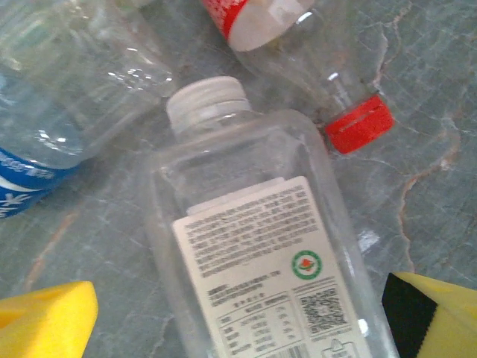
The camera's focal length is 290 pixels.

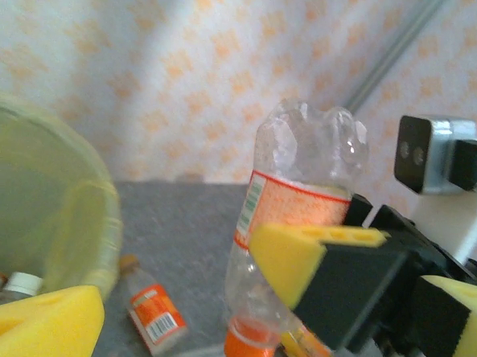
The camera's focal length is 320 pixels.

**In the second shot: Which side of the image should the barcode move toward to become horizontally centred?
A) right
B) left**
A

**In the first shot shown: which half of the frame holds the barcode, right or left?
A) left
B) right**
B

